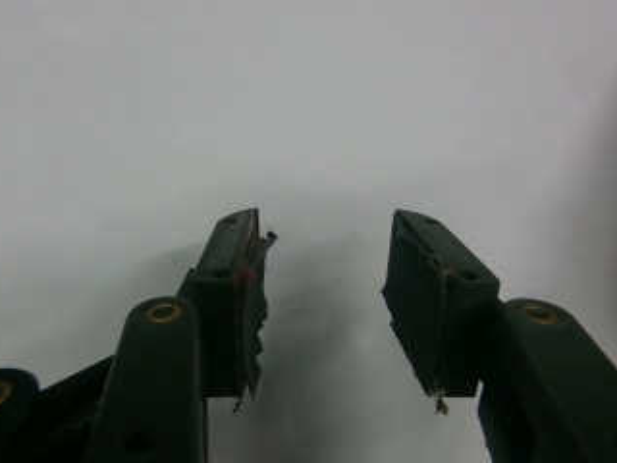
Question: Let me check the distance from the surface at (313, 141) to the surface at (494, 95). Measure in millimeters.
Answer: 89 mm

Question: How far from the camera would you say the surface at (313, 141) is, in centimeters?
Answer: 17.6 cm

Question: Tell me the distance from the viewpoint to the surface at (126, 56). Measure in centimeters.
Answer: 18.9 cm

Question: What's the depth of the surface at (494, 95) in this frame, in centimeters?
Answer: 19.6 cm

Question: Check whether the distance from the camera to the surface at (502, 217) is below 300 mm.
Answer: yes

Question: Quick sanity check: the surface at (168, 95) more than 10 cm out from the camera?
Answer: yes

